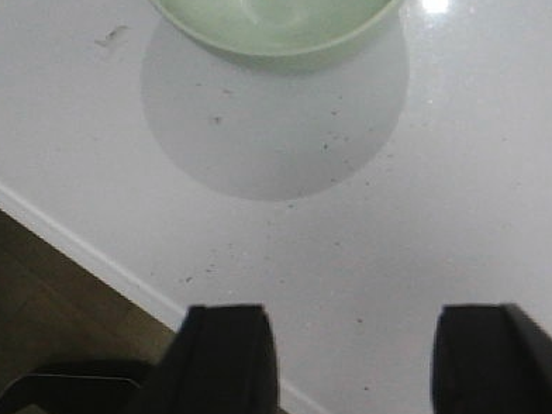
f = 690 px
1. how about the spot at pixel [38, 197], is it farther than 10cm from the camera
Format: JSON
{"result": true}
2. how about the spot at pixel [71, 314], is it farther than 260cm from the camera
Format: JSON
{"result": false}
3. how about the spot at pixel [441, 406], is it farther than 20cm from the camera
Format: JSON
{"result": false}
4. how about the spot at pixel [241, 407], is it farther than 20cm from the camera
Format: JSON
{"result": false}
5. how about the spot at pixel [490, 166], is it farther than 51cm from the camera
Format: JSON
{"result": false}
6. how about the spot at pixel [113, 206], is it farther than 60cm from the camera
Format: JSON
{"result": false}
